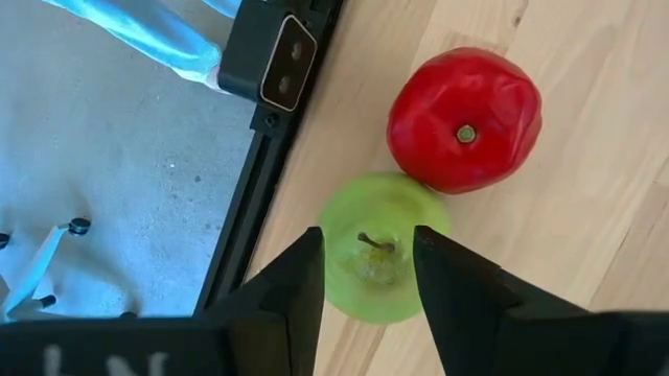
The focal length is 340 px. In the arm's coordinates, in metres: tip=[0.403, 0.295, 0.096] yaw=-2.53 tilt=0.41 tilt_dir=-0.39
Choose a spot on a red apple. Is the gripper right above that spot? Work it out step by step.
Red apple: pixel (466, 119)
Where the gripper would land: (372, 237)
Gap right in the picture ~ 0.035 m
Gap up in the picture ~ 0.046 m
Picture right, in the arm's axes = (cos(yaw), sin(yaw)) = (cos(-2.53), sin(-2.53)) = (-0.819, -0.574)
Picture up, in the arm's axes = (-sin(yaw), cos(yaw)) = (0.574, -0.819)
Move = gap right * picture right + gap up * picture up = 0.035 * (-0.819, -0.574) + 0.046 * (0.574, -0.819) = (-0.002, -0.058) m
Target = tip + move = (0.403, 0.295) + (-0.002, -0.058) = (0.401, 0.237) m
Length of the move = sqrt((-0.002)**2 + (-0.058)**2) = 0.058 m
Lined up (within 0.02 m)? 0.058 >= 0.02, so no
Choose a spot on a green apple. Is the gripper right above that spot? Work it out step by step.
Green apple: pixel (382, 298)
Where the gripper would land: (372, 237)
Gap right in the picture ~ 0.002 m
Gap up in the picture ~ -0.027 m
Picture right, in the arm's axes = (cos(yaw), sin(yaw)) = (cos(-2.53), sin(-2.53)) = (-0.819, -0.574)
Picture up, in the arm's axes = (-sin(yaw), cos(yaw)) = (0.574, -0.819)
Move = gap right * picture right + gap up * picture up = 0.002 * (-0.819, -0.574) + (-0.027) * (0.574, -0.819) = (-0.017, 0.021) m
Target = tip + move = (0.403, 0.295) + (-0.017, 0.021) = (0.386, 0.316) m
Length of the move = sqrt((-0.017)**2 + 0.021**2) = 0.027 m
Lined up (within 0.02 m)? 0.027 >= 0.02, so no
